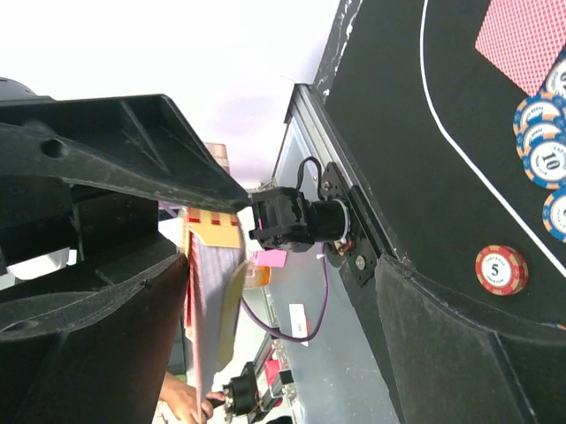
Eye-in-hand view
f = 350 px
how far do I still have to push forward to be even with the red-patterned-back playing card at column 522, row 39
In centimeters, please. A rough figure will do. 18 centimeters
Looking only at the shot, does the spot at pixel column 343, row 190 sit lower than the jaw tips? no
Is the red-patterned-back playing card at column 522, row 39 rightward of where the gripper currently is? yes
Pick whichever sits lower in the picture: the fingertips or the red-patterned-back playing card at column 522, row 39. the fingertips
